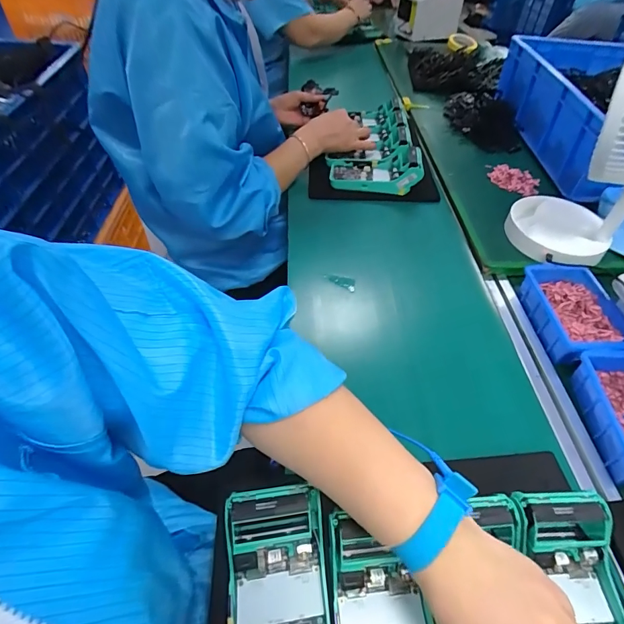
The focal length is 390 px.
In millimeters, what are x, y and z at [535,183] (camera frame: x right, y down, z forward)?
(424, -244, 697)

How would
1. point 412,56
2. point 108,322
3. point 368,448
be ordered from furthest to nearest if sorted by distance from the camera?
1. point 412,56
2. point 368,448
3. point 108,322

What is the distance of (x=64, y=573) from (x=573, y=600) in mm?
374

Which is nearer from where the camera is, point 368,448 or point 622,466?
point 368,448

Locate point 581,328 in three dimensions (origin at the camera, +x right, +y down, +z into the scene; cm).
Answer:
(35.4, 2.0, 48.8)

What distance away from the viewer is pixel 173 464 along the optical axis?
26.4 cm

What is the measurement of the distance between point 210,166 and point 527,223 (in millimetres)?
511

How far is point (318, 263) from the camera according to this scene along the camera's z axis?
0.833m

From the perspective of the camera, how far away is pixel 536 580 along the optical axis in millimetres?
265

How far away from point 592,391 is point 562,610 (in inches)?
10.01

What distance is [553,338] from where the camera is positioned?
1.592 feet

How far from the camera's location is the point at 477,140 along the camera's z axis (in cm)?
81.8

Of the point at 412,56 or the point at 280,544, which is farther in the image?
the point at 412,56

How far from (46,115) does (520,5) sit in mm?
2269

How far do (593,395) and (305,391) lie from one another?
35.4 centimetres

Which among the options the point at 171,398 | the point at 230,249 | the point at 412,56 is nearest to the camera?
the point at 171,398

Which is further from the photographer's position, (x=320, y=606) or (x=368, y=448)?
(x=320, y=606)

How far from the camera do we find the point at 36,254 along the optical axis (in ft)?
0.593

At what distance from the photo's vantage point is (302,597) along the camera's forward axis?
331 mm

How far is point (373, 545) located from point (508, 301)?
0.397 m

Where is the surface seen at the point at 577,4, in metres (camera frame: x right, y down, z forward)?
(1.119, -1.298, 1.494)

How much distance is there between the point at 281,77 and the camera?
50.90 inches

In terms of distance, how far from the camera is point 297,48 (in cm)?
104.4
